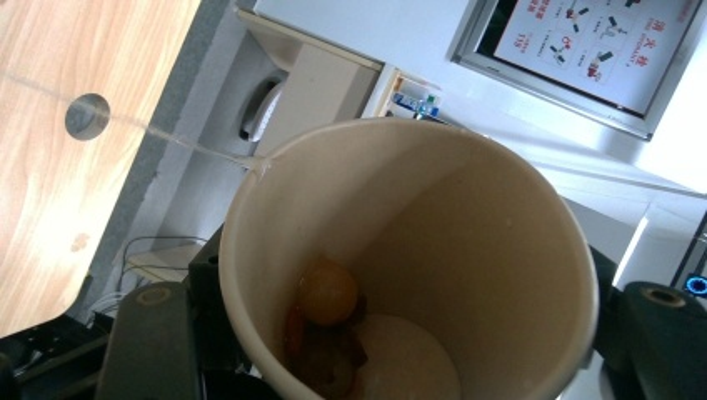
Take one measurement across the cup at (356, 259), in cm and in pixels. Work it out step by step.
Physical span ≈ 7.2 cm
Opposite edges: (220, 259), (591, 259)
Span in pixels = 591 - 220 = 371 px
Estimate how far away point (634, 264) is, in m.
2.020
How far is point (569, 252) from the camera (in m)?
0.074
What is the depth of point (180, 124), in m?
1.491
